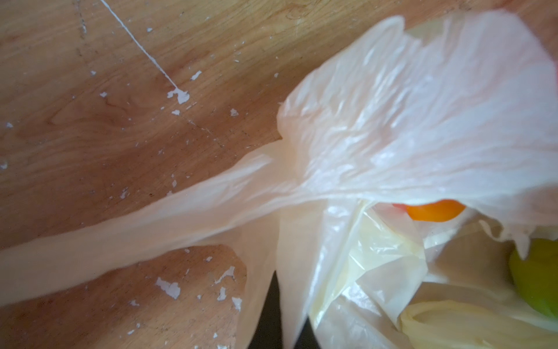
<question>What distance separates the surface at x=227, y=104 from the camera, in millimetres? Leave out the unit.</question>
<answer>169</answer>
<question>how far between the surface at x=179, y=146 and the surface at x=195, y=71
[millimetres] Leave out the unit.</question>
<answer>62</answer>
<question>Give the depth of the surface at x=419, y=238 relative to the camera. [millimetres] Leave out the unit.</question>
<answer>162</answer>
<question>Judging from the image, how far is the surface at x=80, y=134 from the surface at x=227, y=104, in millimetres? Leave out the unit.</question>
<answer>113</answer>
<question>How far is it from the surface at x=84, y=153 over to the surface at x=145, y=333, in millimetres? Leave out the unit.</question>
<answer>133</answer>
<question>What is the distance between the camera and the surface at x=145, y=333, in millimetres? Leave out the unit.</question>
<answer>141</answer>
<question>At what distance from the camera does the surface at x=195, y=71 appear, in millimetres? Leave out the unit.</question>
<answer>168</answer>
<question>What distance separates the surface at x=179, y=146 from the camera, in millimetres? Leave out the unit.</question>
<answer>159</answer>
